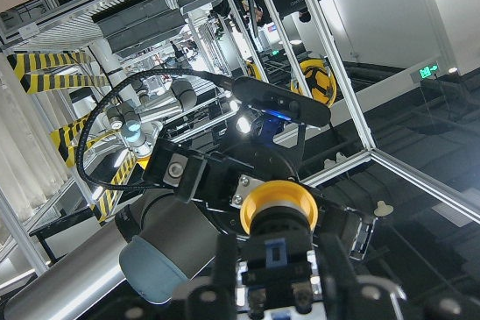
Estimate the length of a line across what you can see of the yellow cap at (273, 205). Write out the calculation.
Physical size ≈ 3.8 cm
Endpoints: (241, 207), (315, 203)
Size in the image = √((315 - 241)² + (207 - 203)²) = 74 px
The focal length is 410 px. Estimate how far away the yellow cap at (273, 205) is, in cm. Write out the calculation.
Depth = focal length × physical size / size in the image = 410 × 3.8 / 74 = 21.1 cm
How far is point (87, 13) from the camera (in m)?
1.952
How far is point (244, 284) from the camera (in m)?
0.145
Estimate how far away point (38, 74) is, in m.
2.105
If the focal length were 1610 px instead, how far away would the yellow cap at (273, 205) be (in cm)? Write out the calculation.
Depth = focal length × physical size / size in the image = 1610 × 3.8 / 74 = 82.7 cm
